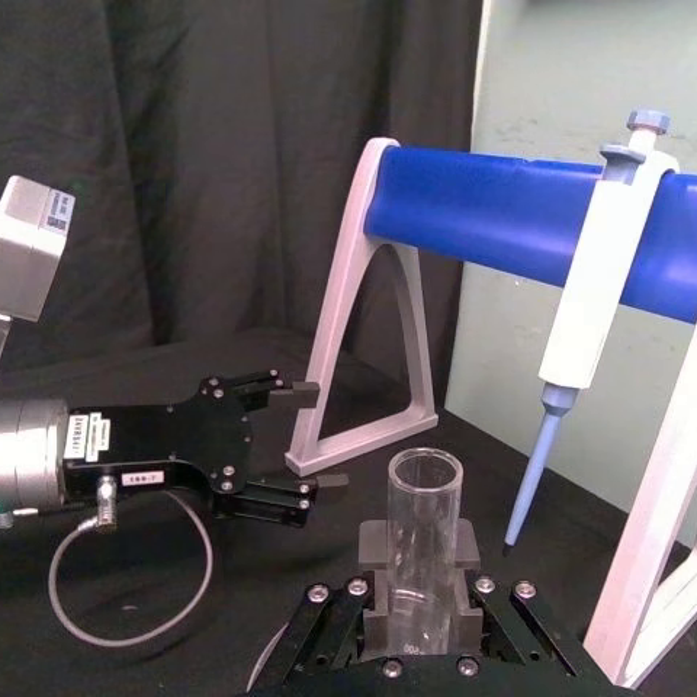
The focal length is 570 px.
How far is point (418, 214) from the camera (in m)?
0.411
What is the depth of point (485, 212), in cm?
37.0
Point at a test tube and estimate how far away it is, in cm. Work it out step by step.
Location: (424, 475)
Edge pixels: (388, 549), (454, 553)
Span in pixels = sqrt((454 - 388)^2 + (553 - 549)^2) = 66 px
Real span ≈ 1.6 cm
Distance from the camera = focal length * real span / span in pixels = 570 * 1.6 / 66 = 13.8 cm
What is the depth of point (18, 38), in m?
0.556
